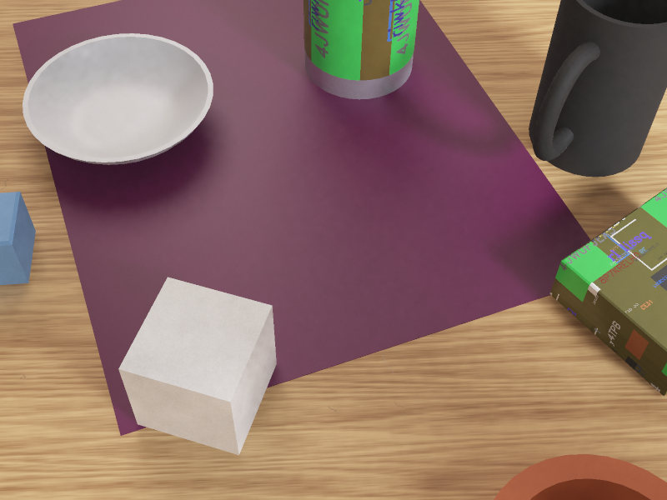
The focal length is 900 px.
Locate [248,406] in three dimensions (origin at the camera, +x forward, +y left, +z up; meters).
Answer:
(0.395, 0.037, -0.068)

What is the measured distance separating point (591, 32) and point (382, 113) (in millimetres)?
139

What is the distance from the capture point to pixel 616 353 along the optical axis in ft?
1.42

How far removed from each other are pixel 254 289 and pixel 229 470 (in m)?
0.10

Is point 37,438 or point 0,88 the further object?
point 0,88

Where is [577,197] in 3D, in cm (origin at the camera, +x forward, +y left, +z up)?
(49.7, -13.4, 2.9)

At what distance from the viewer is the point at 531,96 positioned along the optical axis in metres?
0.55

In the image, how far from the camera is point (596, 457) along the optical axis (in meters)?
0.38

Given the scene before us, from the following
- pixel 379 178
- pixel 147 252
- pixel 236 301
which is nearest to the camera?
pixel 236 301

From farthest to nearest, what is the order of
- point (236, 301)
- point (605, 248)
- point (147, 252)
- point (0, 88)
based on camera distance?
point (0, 88) → point (147, 252) → point (605, 248) → point (236, 301)

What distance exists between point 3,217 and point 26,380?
0.08 meters

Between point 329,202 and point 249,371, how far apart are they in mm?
140

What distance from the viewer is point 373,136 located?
20.61 inches

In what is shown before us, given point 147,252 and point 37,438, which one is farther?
point 147,252

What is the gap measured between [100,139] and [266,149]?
94 mm

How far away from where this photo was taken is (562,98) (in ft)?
1.43

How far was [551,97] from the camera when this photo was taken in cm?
43.6

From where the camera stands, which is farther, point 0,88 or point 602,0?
point 0,88

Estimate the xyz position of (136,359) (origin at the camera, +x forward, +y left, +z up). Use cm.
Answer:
(37.3, 8.1, -4.5)

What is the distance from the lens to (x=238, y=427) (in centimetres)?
38.7

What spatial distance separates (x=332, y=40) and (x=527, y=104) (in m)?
0.12

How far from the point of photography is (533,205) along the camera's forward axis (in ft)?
1.62

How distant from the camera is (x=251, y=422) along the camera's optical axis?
0.41m
